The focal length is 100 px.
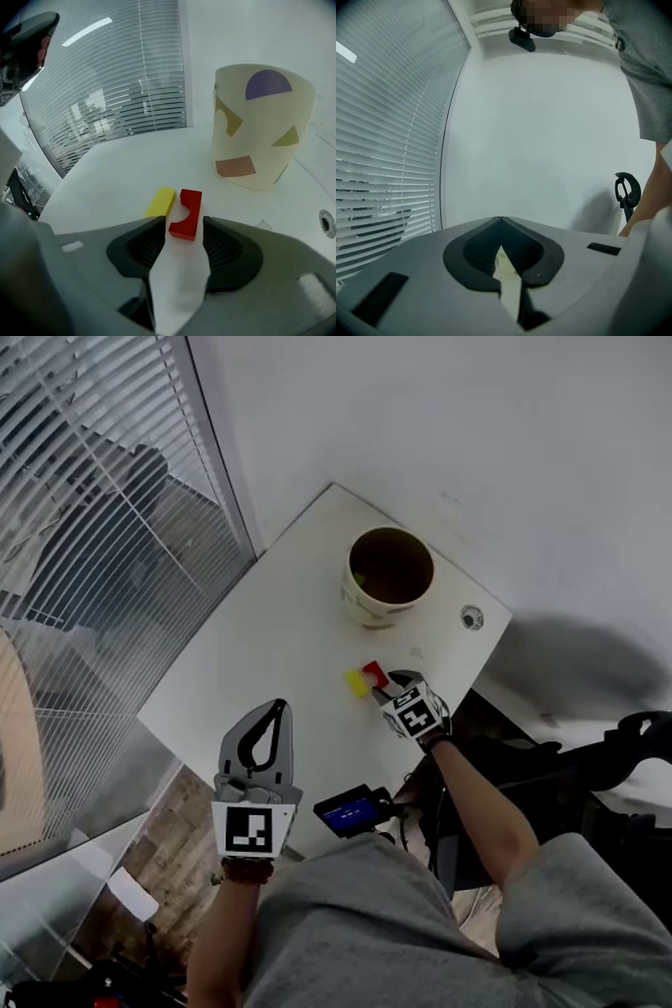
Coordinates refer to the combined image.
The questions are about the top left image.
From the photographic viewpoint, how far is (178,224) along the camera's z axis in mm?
105

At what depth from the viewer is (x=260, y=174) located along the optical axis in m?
0.117

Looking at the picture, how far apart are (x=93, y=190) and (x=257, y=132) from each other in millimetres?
339

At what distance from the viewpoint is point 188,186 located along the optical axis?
18.1 centimetres

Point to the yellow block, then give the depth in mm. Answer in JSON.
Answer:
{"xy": [160, 202], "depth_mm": 148}

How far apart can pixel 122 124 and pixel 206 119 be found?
41.0 centimetres

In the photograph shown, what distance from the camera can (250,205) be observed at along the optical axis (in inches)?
4.78

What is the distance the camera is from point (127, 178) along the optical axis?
0.232m

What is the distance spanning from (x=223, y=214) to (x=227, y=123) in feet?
0.455

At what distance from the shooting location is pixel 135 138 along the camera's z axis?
0.434 meters

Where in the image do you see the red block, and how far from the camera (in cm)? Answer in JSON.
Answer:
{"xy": [194, 213], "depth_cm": 11.1}

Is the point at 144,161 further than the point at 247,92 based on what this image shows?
Yes

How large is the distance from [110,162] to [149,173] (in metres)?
0.166

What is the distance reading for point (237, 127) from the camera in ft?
0.366

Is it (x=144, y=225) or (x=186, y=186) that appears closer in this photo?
(x=144, y=225)

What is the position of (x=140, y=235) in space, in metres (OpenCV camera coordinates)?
(-0.020, 0.046, 0.061)

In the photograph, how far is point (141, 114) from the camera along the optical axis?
0.443 m

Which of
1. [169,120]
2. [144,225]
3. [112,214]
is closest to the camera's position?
[144,225]

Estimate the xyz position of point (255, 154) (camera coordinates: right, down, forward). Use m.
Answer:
(0.122, -0.019, 0.107)
